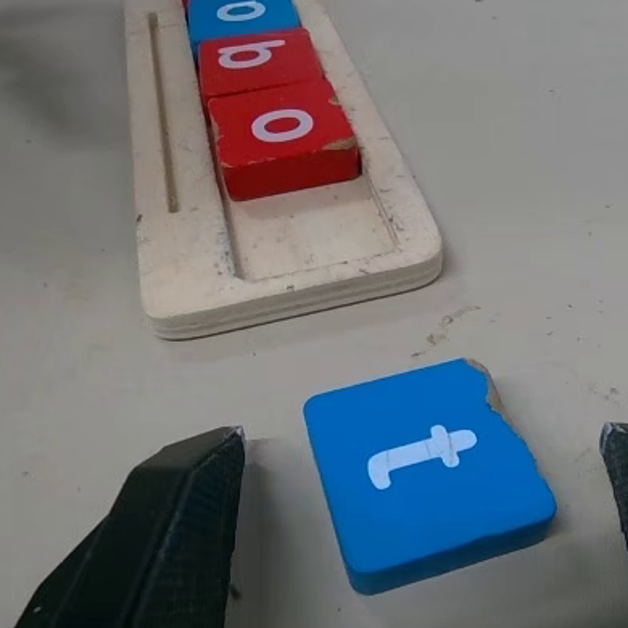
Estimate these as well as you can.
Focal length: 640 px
- Could you work out how the red tile at (284, 139) must move to reach the blue block at (438, 490), in terms of the camera's left/right, up/down and forward/back? Report lengths in cm. Round it.
= right by 3; down by 7; back by 5
- Would a 5 cm gap between the fingers be wide enough for the red tile?
= yes
- For grasp planning: is the width of the blue block at (438, 490) less than 7 cm?
= yes
